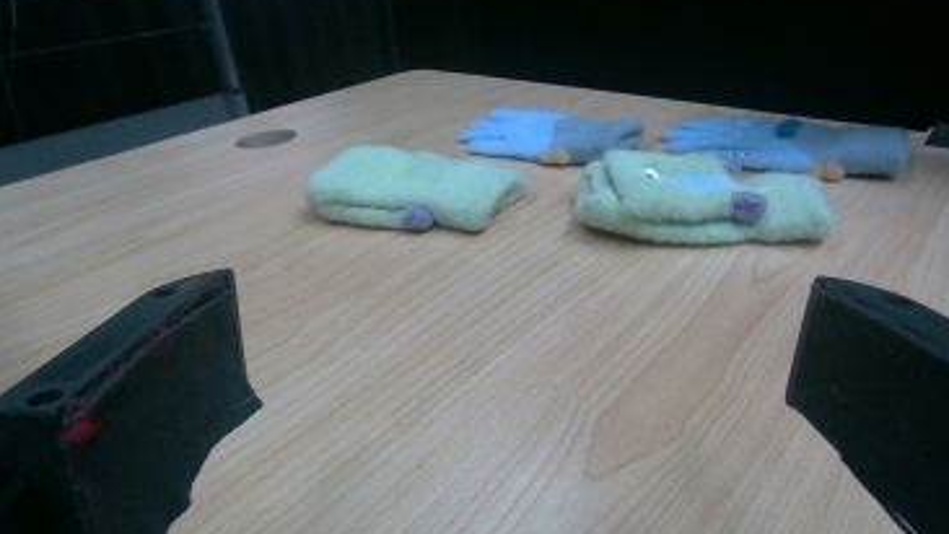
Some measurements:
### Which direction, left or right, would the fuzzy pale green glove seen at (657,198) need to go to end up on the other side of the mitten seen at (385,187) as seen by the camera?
Left

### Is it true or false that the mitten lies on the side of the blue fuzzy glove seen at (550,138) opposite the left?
False

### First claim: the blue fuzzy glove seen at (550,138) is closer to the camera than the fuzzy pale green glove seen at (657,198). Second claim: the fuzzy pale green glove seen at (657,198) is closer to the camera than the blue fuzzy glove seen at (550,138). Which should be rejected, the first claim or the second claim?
The first claim

